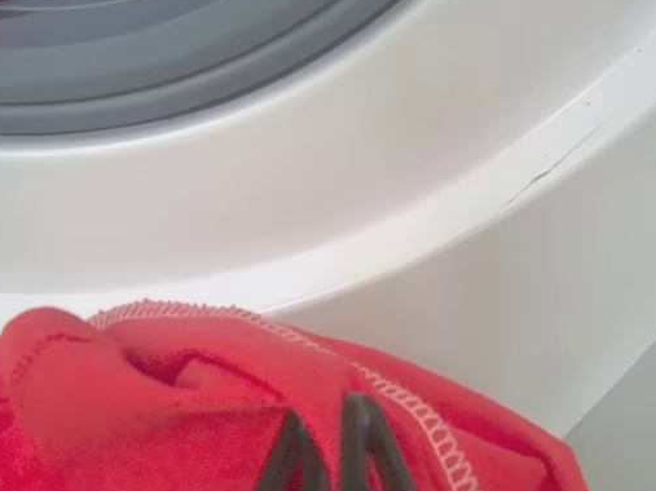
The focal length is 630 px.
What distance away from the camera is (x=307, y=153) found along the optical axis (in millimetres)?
220

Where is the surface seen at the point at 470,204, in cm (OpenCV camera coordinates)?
(5.1, -1.3, 22.9)

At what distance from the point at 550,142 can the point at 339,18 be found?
0.08m

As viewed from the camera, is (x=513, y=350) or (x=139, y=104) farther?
(x=513, y=350)

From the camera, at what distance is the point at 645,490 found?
1.706ft

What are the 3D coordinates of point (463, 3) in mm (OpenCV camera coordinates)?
(39, -68, 195)

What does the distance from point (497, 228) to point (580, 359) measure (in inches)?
4.55

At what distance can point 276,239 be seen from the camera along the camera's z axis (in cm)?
24.0

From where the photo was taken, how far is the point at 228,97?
20.6 centimetres

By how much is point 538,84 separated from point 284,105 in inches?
3.19

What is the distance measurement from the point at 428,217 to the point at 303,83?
0.07 m

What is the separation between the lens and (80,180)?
0.22 m

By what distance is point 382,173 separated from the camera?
0.746 feet

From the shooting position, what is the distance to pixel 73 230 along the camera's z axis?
0.23 m

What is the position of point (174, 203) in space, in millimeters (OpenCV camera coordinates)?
(-53, -13, 226)

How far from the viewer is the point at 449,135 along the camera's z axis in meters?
0.22

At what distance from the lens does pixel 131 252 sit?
0.777 feet

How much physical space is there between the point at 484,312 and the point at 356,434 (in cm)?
18.6

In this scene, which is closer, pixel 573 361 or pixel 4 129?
pixel 4 129
